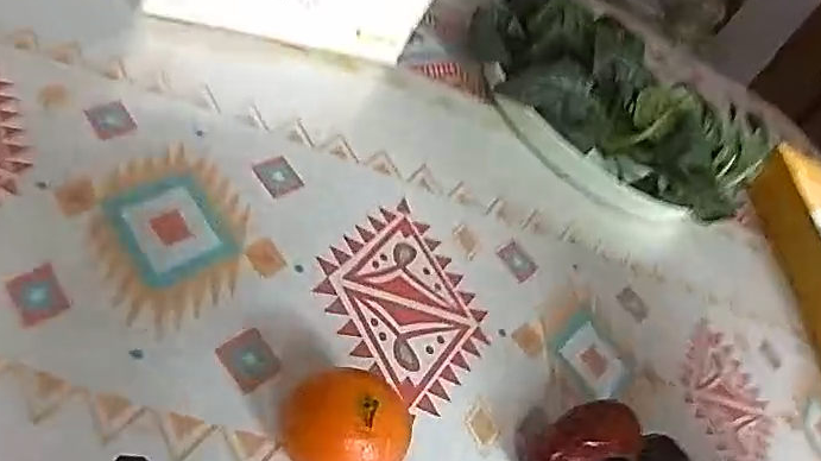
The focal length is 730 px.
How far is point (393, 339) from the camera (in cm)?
26.8
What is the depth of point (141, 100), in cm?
28.7
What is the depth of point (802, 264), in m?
0.450
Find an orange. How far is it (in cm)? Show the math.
Location: (347, 428)
Opposite edges: (280, 429), (412, 429)
Apparent size = 412 − 280 = 132 px
Real size ≈ 3.8 cm
Depth = focal length × real size ÷ apparent size = 730 × 3.8 ÷ 132 = 21.0 cm
